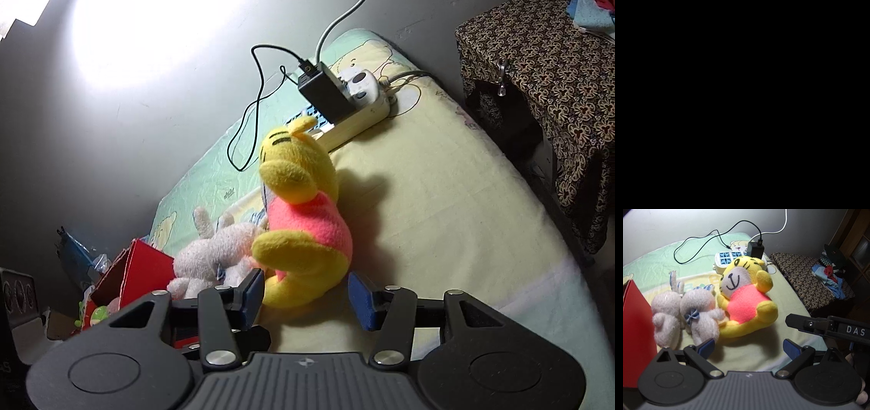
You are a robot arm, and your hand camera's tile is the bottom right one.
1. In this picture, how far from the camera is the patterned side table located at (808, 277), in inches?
25.0
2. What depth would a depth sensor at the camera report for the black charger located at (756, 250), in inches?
11.0
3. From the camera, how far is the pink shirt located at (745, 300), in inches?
8.3
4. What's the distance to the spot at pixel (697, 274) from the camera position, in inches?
12.4
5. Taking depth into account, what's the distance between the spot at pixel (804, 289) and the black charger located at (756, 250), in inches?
15.6
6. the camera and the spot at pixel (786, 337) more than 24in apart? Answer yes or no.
No.
